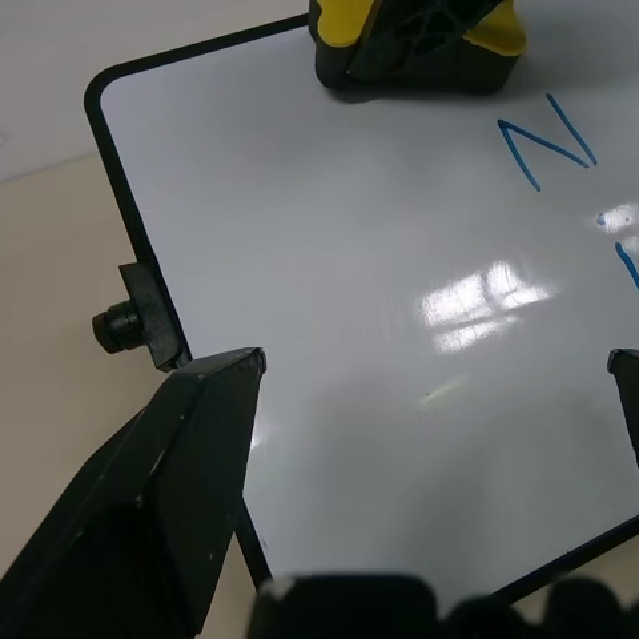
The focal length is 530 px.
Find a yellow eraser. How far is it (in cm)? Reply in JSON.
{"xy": [418, 39], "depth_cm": 15.4}
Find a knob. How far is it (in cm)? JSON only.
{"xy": [121, 325], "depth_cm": 15.0}
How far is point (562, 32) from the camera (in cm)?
19.5
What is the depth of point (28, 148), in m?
0.263
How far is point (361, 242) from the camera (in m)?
0.166
